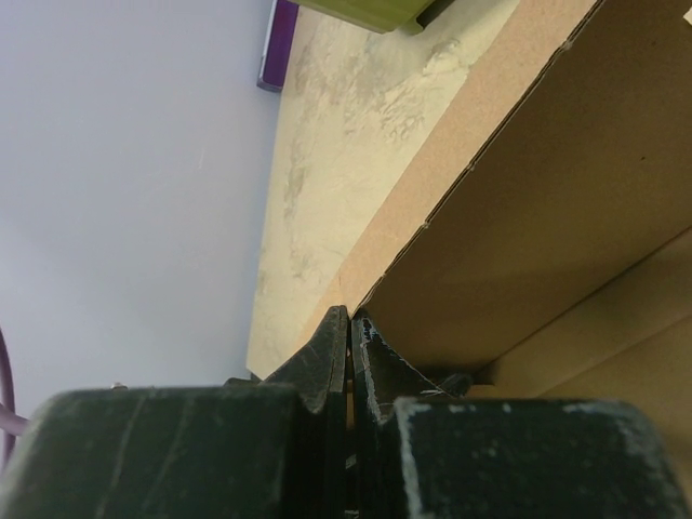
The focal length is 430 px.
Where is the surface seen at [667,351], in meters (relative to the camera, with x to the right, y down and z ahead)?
(0.127, 0.035, 0.170)

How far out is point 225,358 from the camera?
766 mm

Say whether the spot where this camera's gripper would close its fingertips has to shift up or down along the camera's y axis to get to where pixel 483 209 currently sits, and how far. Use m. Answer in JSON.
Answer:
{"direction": "up", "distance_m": 0.034}

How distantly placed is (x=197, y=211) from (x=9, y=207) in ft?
0.871

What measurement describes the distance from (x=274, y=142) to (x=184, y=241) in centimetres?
25.1

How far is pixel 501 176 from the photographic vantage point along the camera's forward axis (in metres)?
0.113

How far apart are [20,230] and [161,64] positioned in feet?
1.147

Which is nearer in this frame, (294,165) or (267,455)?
(267,455)

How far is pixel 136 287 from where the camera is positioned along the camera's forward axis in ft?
2.293

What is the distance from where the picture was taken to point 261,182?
795 mm

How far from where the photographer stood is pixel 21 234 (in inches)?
24.75

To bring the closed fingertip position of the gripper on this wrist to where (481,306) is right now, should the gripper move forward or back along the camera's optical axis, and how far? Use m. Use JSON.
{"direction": "forward", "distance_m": 0.026}

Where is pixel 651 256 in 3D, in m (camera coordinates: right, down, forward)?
(0.125, -0.004, 0.178)

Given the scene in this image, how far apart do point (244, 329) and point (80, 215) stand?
32.4 centimetres

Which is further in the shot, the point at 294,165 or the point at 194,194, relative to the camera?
the point at 194,194

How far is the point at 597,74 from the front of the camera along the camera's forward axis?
9.7 cm

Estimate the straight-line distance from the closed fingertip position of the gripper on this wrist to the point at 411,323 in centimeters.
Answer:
2.8

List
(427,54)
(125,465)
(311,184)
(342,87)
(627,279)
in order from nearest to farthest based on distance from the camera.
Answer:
(125,465), (627,279), (427,54), (342,87), (311,184)

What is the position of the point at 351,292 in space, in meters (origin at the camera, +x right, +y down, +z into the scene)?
(-0.001, 0.009, 0.141)

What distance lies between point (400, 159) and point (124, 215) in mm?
522

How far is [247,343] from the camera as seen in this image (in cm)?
78.4

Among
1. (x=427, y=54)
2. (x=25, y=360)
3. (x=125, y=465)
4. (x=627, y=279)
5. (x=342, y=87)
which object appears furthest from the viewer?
(x=25, y=360)

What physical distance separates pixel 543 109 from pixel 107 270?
731 millimetres

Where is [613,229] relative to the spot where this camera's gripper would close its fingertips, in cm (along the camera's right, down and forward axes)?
(9.6, -3.1, 0.4)

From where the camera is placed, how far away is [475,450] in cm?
3.1

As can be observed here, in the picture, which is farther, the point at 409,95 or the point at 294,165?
the point at 294,165

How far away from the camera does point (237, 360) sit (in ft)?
2.542
